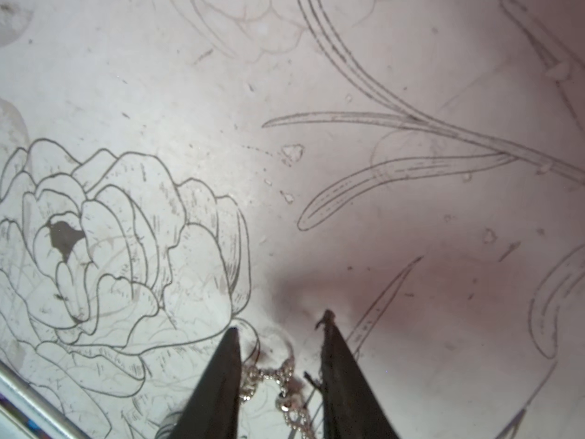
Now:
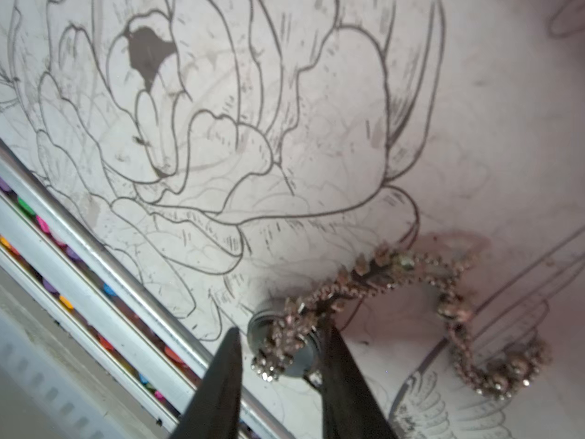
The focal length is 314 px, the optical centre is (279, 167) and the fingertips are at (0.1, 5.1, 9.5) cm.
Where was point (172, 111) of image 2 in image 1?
[84, 275]
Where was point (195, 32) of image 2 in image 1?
[98, 225]
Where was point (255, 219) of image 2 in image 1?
[151, 349]
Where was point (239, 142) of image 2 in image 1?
[134, 294]
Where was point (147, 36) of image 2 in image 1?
[64, 227]
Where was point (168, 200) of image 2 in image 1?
[84, 340]
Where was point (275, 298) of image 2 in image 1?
[173, 411]
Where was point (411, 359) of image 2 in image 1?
out of view
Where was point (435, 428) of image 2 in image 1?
out of view
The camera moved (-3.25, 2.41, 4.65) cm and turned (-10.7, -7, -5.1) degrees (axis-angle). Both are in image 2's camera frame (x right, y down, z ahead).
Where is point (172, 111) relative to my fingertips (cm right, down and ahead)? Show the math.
Same point in image 1: (84, 275)
Lens distortion: small, but non-square pixels can throw off triangulation
Estimated depth ≈ 9.2 cm
Right of the camera = (x - centre x) * depth / focal length = (172 - 279) * 9.2 / 314 = -3.1 cm
Down from the camera = (y - centre y) * depth / focal length = (111 - 167) * 9.2 / 314 = -1.6 cm
From the fingertips = (right, down, depth) - fingertips = (-3.1, -1.6, 9.2) - (0.1, 5.1, 9.5) = (-3.2, -6.7, -0.3) cm
If I closed now, would that point be between the fingertips? no
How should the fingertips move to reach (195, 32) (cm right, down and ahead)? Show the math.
Same point in image 1: (98, 225)
Lens distortion: small, but non-square pixels can throw off triangulation
Estimated depth ≈ 8.1 cm
Right of the camera ≈ -2.2 cm
Down from the camera ≈ -3.2 cm
From the fingertips = (right, down, depth) - fingertips = (-2.2, -3.2, 8.1) - (0.1, 5.1, 9.5) = (-2.3, -8.3, -1.4) cm
If I closed now, would that point be between the fingertips? no
